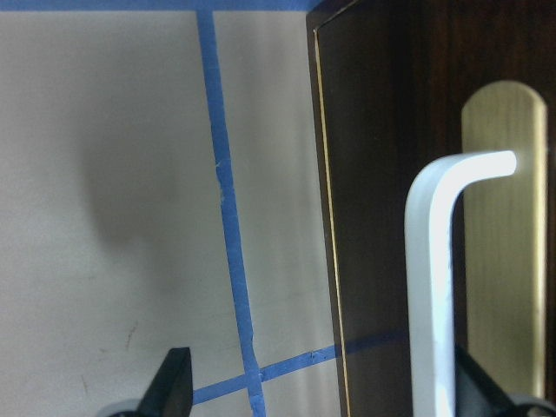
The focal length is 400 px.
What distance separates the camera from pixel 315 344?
0.29 meters

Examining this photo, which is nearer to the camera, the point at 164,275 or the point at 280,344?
the point at 164,275

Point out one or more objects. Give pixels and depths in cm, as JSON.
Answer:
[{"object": "pale bent handle", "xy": [433, 287], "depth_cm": 12.4}]

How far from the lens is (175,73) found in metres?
0.23

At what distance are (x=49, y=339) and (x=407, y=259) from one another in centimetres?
20.5

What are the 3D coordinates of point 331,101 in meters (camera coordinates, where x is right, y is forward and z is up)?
(0.031, 0.241, 0.065)

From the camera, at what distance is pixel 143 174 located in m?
0.23

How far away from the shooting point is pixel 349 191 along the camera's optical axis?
0.23 metres

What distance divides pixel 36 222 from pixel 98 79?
0.281 ft

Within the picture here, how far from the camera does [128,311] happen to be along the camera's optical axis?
24.1 cm

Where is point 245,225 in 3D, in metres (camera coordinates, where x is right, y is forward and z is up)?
(-0.023, 0.260, -0.010)

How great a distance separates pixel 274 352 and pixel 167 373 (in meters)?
0.16

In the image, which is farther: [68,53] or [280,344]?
[280,344]

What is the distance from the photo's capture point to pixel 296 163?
26.7 cm

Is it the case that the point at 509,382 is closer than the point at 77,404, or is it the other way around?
the point at 509,382

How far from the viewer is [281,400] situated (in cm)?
28.3

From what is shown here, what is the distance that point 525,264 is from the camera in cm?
12.6

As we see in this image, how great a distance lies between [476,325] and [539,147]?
0.07m
